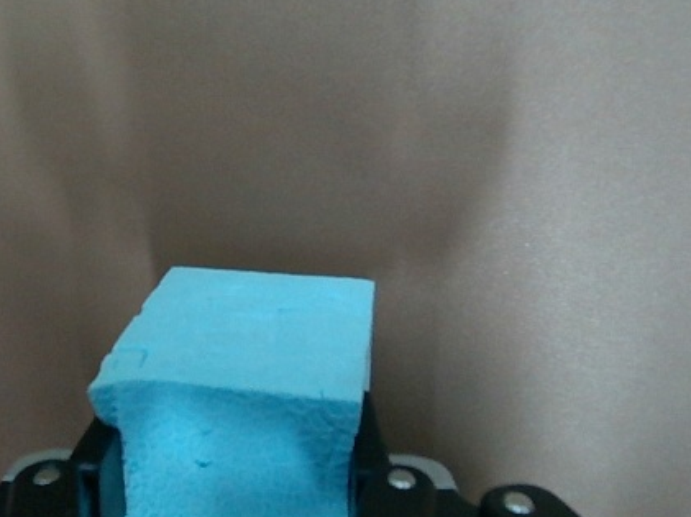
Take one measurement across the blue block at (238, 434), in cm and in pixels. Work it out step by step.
True size: about 4.8 cm
Edge pixels: (116, 427), (354, 441)
Apparent size = sqrt((354 - 116)^2 + (441 - 427)^2) = 238 px
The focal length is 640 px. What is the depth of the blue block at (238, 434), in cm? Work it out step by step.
Depth = focal length * true size / apparent size = 640 * 4.8 / 238 = 12.9 cm
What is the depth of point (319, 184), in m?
0.188
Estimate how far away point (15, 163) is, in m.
0.207
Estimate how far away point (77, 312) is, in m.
0.218
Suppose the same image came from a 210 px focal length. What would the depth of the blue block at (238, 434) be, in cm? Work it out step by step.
Depth = focal length * true size / apparent size = 210 * 4.8 / 238 = 4.2 cm
